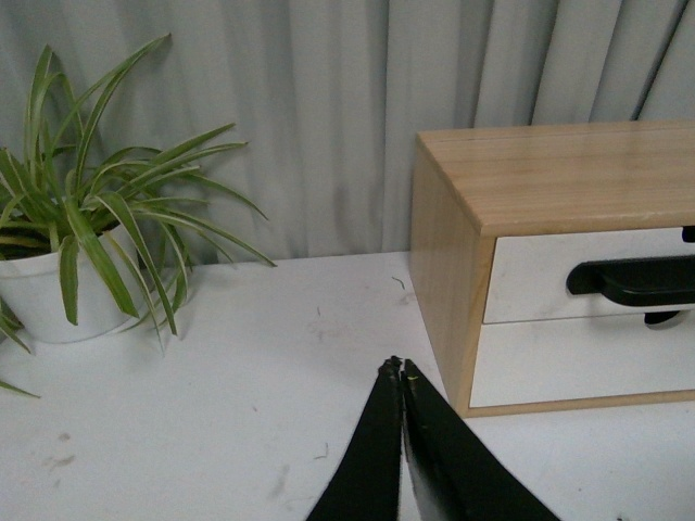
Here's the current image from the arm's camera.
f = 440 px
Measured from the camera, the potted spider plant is 17.1 inches away.
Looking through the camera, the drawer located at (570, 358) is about 14.8 inches away.
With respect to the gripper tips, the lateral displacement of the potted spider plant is 11.1 inches left.
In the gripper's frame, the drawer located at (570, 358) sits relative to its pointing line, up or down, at 7.4 inches down.
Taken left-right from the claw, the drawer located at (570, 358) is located 7.3 inches right.
